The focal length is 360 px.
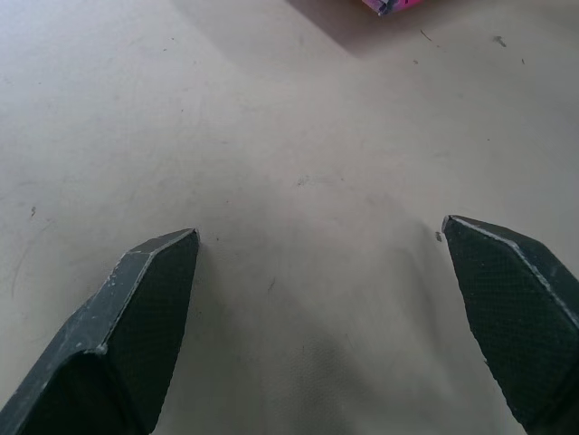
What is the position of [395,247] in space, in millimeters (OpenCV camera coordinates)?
(33, 9, 110)

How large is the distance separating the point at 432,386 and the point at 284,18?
149 mm

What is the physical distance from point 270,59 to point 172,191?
0.069m

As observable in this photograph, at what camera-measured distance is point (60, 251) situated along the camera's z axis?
10.2cm

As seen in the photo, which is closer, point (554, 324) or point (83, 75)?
point (554, 324)

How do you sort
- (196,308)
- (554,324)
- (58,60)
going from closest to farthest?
1. (554,324)
2. (196,308)
3. (58,60)

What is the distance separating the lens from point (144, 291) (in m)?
0.068

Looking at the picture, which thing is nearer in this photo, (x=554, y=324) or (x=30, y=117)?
(x=554, y=324)

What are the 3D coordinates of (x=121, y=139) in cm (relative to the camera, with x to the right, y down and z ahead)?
(-5.7, -2.7, 12.0)

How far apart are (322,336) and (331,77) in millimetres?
98

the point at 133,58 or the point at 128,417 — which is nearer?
the point at 128,417

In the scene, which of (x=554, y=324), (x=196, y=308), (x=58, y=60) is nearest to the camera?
(x=554, y=324)

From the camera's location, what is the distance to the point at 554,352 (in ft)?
0.197

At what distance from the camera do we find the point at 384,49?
0.150 m

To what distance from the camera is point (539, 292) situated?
0.209 feet

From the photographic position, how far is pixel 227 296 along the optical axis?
99 millimetres

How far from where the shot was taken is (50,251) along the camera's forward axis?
10.1 centimetres

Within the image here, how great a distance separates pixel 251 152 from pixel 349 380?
0.076 meters

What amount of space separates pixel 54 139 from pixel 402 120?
0.402ft

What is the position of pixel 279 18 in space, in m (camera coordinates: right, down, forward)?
(-0.004, -0.086, 0.152)

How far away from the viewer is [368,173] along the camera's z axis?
122mm

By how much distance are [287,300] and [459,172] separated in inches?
2.99

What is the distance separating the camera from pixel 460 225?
92 mm
